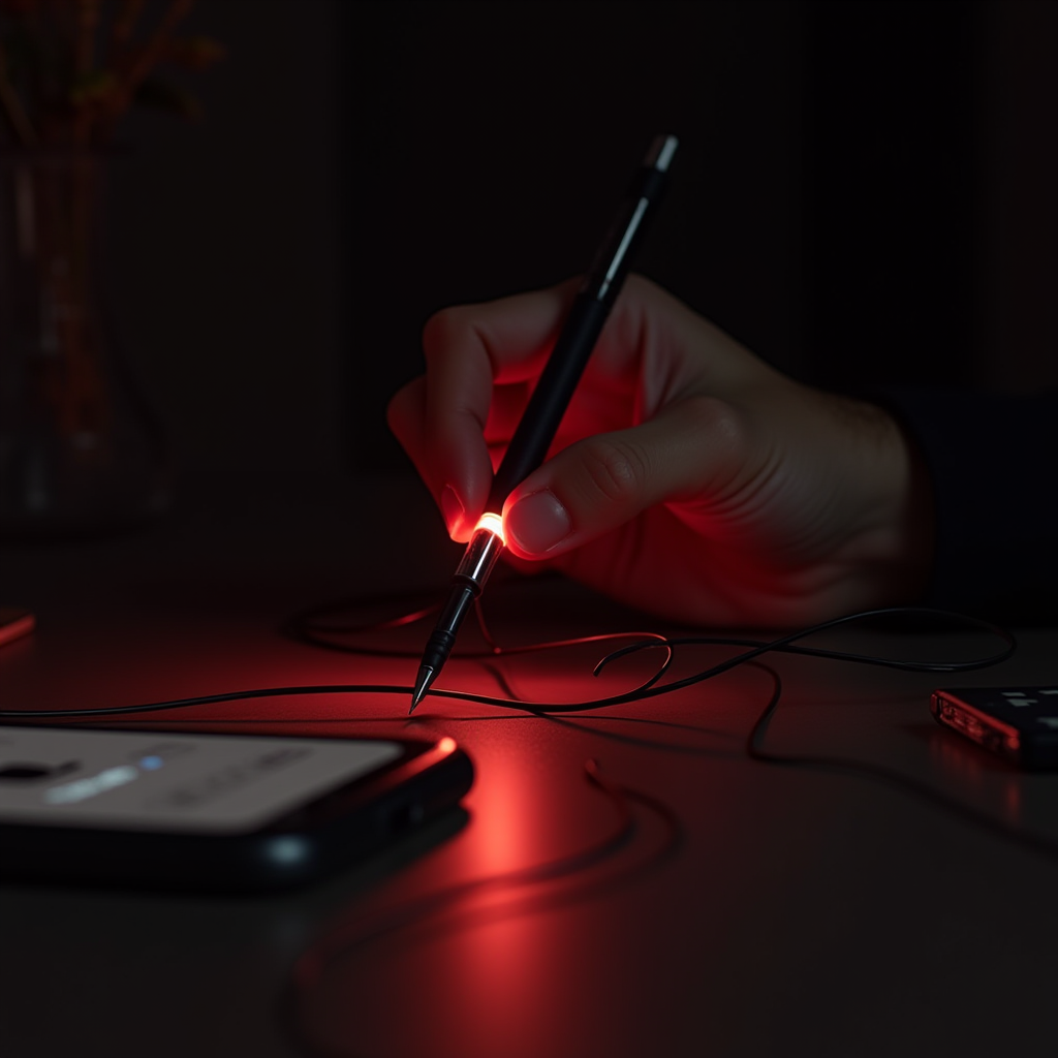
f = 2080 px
Query: How long is the black pen physically (metres)? Roughly is fine.
Result: 0.15 m
